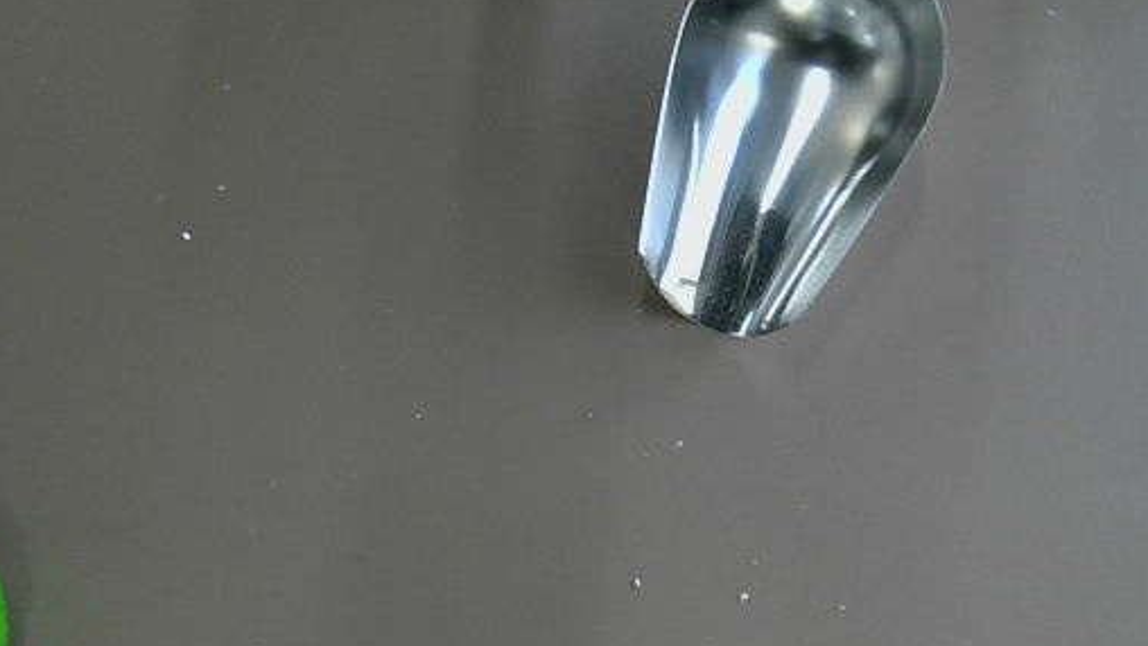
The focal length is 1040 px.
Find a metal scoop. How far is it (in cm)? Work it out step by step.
Position in the image: (803, 89)
Opposite edges: (674, 59), (895, 169)
Apparent span = √((895 − 674)² + (169 − 59)²) = 247 px
Real span ≈ 9.0 cm
Distance = focal length × real span ÷ apparent span = 1040 × 9.0 ÷ 247 = 37.9 cm
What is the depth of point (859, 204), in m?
0.381
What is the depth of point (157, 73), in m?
0.423
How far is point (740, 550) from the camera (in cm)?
39.7
